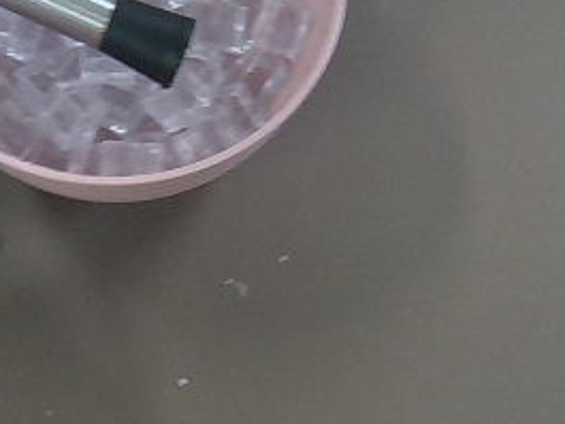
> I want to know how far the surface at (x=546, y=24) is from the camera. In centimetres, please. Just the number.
54.6
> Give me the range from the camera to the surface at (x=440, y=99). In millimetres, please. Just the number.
525
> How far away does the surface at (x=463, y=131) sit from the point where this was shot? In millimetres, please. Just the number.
520
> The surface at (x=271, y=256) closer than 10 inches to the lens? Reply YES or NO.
NO.
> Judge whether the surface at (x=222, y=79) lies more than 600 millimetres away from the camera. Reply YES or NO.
NO.
